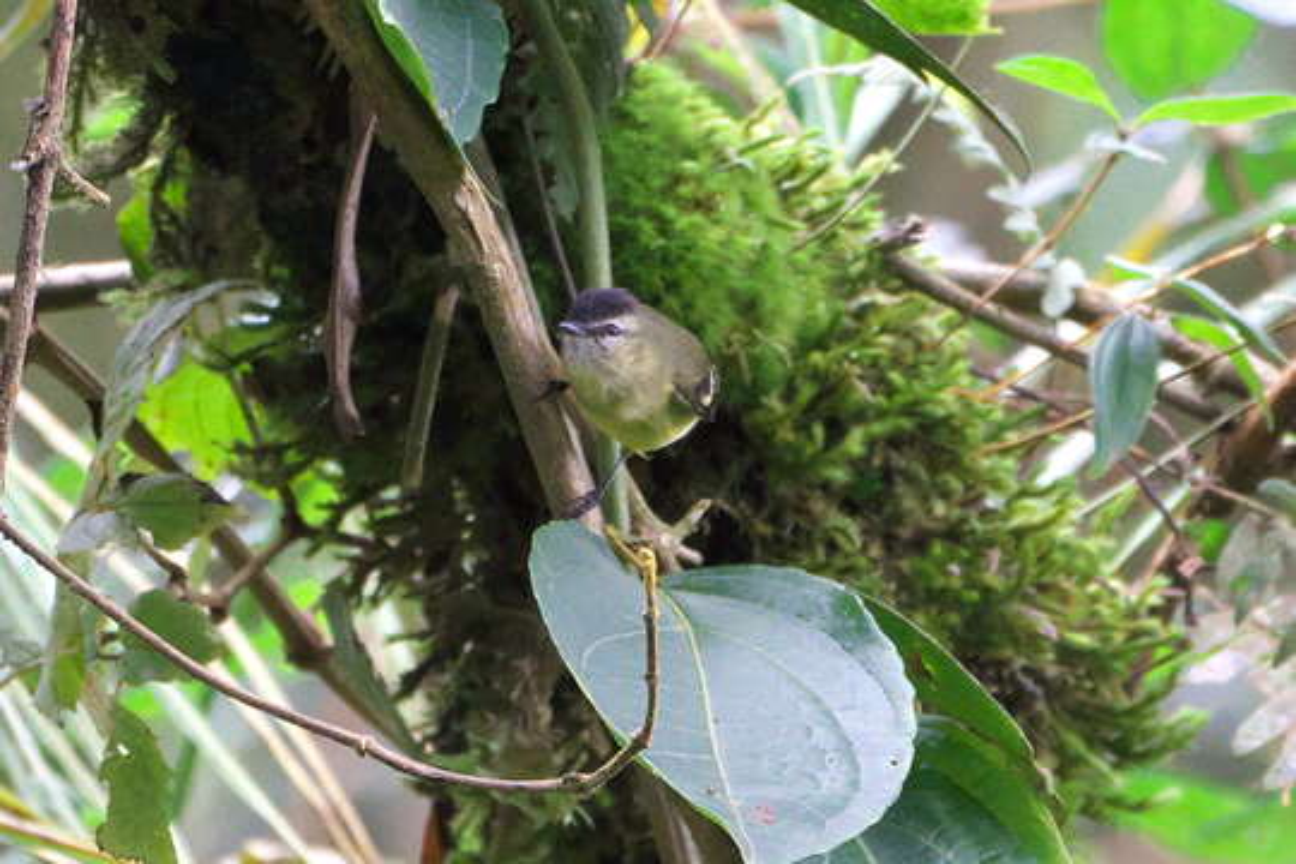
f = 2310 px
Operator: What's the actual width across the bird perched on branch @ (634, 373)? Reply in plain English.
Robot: It measures about 5.5 centimeters.
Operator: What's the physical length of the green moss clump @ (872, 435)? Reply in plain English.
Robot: 40.4 centimeters end to end.
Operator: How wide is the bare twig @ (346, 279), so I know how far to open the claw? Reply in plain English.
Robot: 1.0 centimeters wide.
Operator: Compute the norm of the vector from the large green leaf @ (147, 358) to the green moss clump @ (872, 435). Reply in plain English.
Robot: The distance is about 34.5 centimeters.
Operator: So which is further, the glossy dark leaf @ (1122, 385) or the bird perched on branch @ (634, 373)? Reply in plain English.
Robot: I think the glossy dark leaf.
